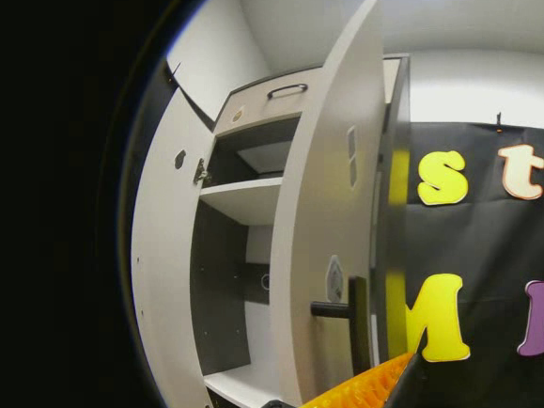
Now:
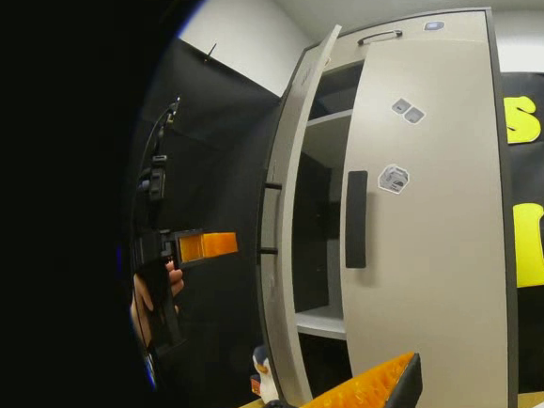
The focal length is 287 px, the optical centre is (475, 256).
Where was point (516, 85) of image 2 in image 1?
[446, 137]
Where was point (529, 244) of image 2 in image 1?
[444, 319]
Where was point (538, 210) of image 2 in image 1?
[456, 281]
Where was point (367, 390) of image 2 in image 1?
on the gripper
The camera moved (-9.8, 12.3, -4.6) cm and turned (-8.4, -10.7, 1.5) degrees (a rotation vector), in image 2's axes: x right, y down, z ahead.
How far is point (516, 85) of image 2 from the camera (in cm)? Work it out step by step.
Same point in image 1: (446, 137)
Lens distortion: too large to triangulate
Estimated depth ≈ 83.0 cm
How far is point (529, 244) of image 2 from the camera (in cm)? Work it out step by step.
Same point in image 1: (444, 319)
Lens distortion: too large to triangulate
Estimated depth ≈ 84.9 cm
